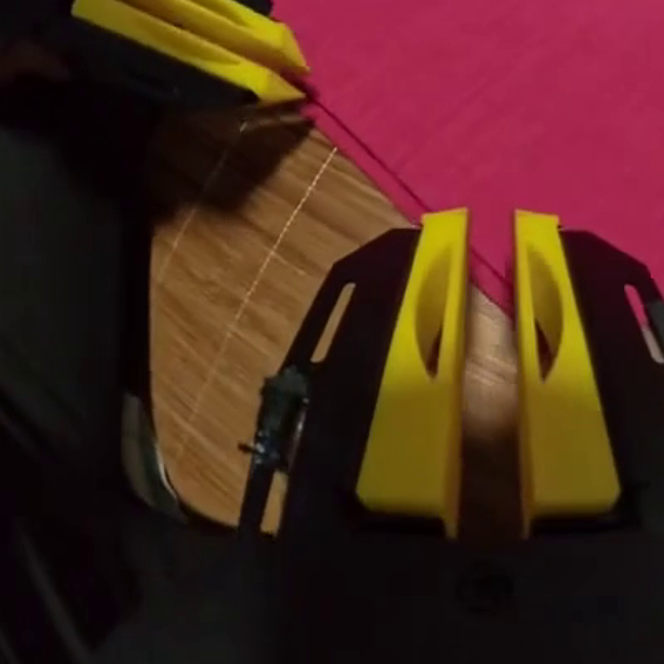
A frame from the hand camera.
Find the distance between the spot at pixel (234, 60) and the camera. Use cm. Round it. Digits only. 25
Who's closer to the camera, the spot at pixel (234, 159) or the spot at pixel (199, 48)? spot at pixel (199, 48)
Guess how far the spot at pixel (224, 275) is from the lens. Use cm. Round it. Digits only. 37
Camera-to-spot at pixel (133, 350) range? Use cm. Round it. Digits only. 42
